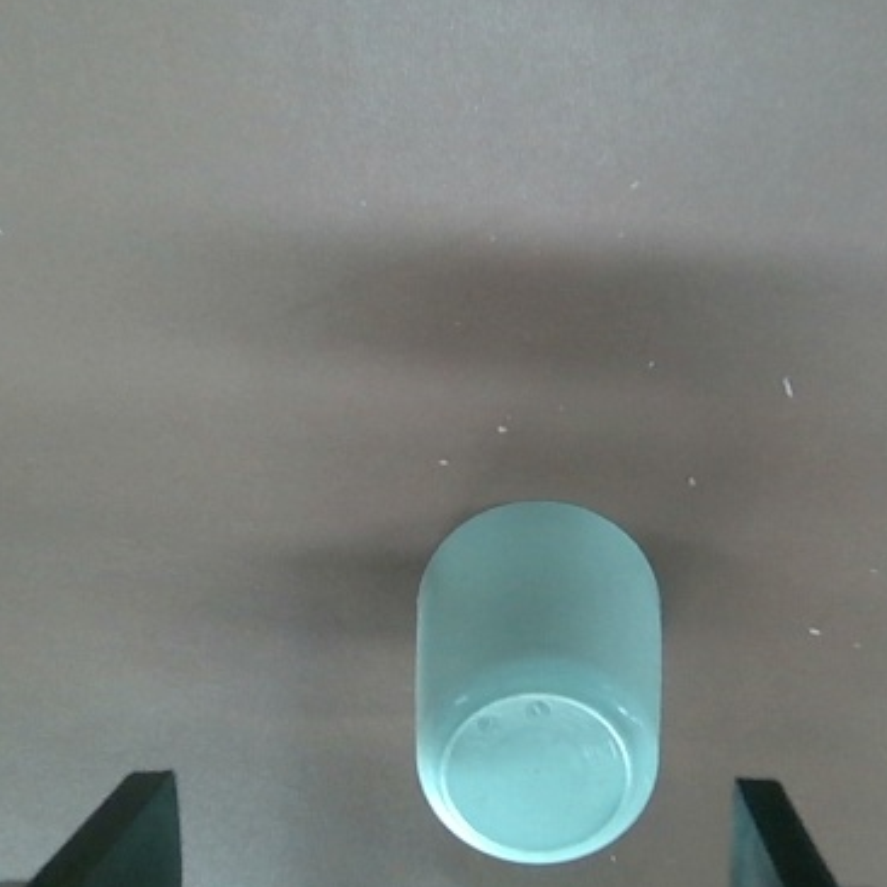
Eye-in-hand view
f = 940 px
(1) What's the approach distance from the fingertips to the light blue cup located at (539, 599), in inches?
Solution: 3.0 inches
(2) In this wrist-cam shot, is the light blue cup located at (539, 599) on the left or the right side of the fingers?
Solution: right
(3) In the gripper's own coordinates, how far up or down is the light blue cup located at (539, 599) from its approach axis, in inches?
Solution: up: 0.6 inches
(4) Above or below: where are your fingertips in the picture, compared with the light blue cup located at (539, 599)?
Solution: below
